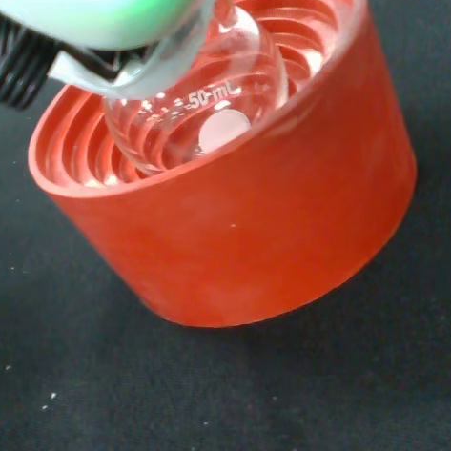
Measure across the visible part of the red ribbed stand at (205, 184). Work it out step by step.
Actual span ≈ 8.1 cm
Edge pixels: (94, 246), (390, 84)
Span in pixels = sqrt((390 - 94)^2 + (246 - 84)^2) = 337 px
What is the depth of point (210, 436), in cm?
13.0
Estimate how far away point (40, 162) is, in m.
0.155
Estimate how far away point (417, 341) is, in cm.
12.3
